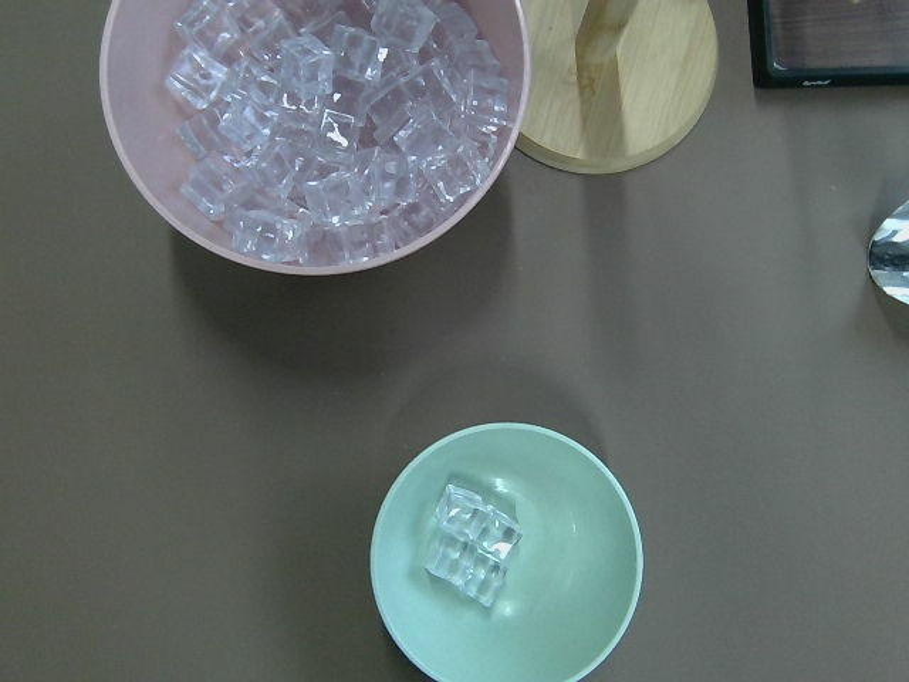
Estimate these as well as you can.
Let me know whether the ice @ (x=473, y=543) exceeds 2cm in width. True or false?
True
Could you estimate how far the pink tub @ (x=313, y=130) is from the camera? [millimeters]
353mm
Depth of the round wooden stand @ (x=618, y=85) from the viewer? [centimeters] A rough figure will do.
39cm
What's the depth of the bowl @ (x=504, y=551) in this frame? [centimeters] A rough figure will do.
37cm
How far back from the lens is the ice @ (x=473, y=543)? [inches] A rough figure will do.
15in
